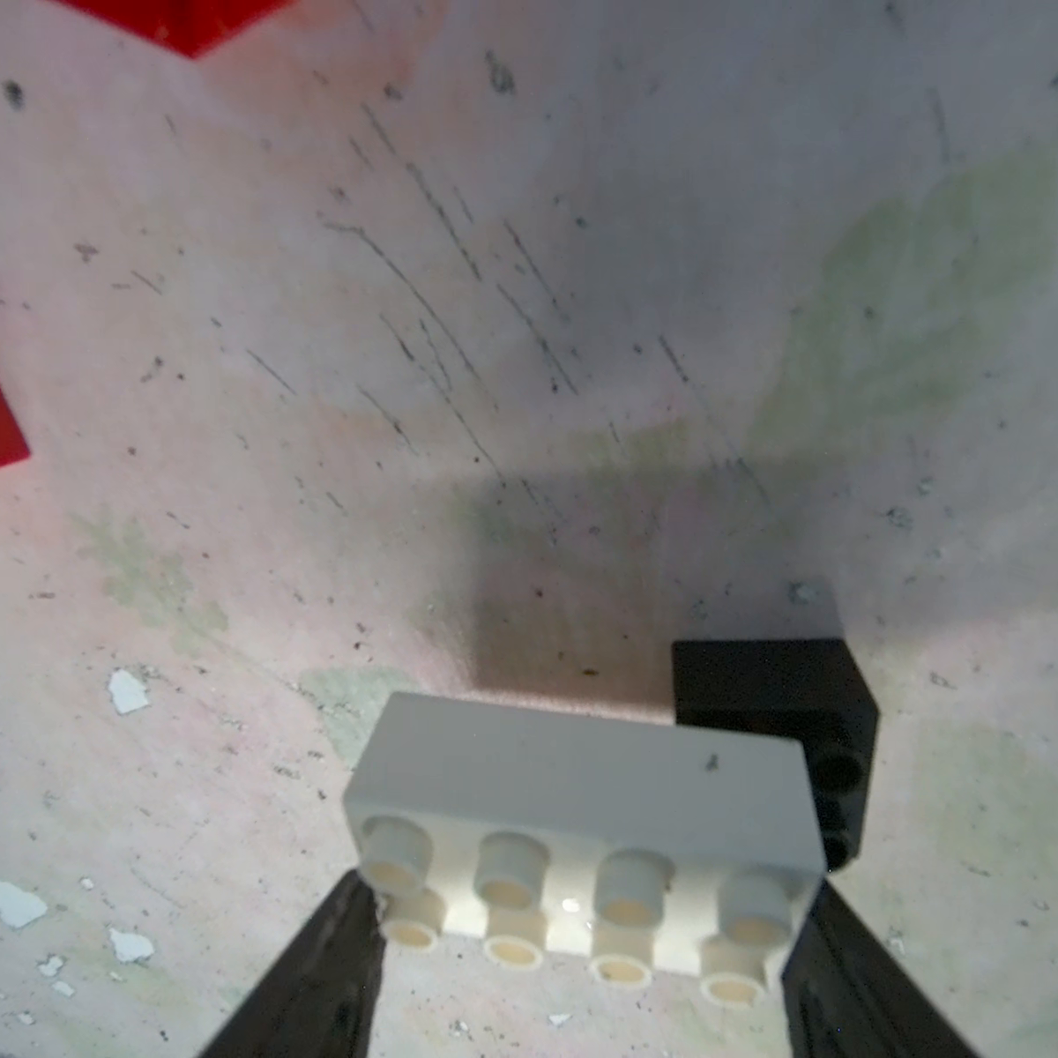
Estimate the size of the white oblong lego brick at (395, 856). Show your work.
Actual span ≈ 1.1 cm
Opposite edges: (390, 896), (400, 818)
Span in the image = √((400 - 390)² + (896 - 818)²) = 79 px
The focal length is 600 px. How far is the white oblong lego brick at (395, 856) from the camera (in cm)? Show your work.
Depth = focal length · actual span / span in the image = 600 · 1.1 / 79 = 8.4 cm
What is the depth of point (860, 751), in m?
0.093
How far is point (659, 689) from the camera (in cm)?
11.8
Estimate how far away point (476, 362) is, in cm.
9.8
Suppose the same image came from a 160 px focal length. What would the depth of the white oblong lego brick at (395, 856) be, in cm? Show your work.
Depth = focal length · actual span / span in the image = 160 · 1.1 / 79 = 2.2 cm
